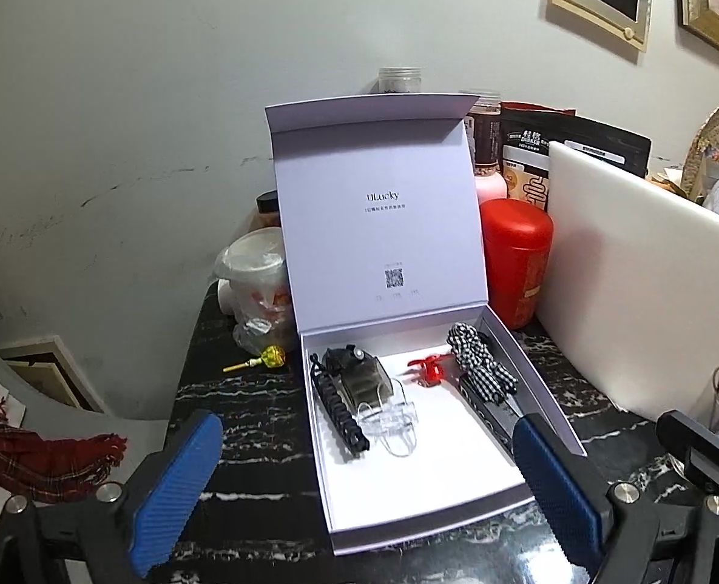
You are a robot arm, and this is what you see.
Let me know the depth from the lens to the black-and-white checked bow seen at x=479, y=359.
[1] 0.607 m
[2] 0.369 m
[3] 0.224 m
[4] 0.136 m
[2] 0.369 m
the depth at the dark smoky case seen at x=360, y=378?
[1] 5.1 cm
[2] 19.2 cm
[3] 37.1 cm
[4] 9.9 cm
[3] 37.1 cm
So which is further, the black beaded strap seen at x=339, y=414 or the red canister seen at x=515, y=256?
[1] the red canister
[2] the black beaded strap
[1] the red canister
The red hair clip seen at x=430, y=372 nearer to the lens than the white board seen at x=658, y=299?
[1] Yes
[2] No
[2] No
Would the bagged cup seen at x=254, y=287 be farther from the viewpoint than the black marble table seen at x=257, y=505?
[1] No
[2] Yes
[2] Yes
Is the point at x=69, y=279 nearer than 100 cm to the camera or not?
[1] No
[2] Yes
[2] Yes
